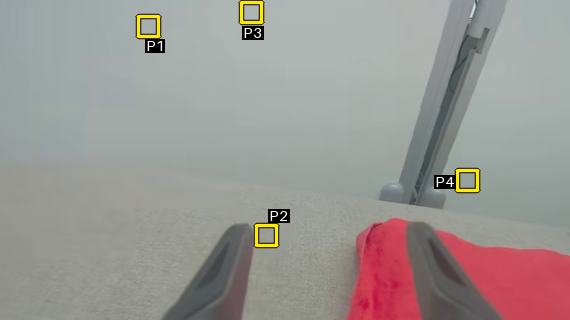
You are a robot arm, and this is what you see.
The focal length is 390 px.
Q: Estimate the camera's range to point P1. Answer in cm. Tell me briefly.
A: Maybe 61cm.
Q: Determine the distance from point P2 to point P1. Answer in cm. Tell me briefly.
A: roughly 43cm
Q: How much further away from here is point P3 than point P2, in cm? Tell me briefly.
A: It's 27cm deeper.
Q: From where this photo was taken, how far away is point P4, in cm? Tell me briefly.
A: It's roughly 64cm from the lens.
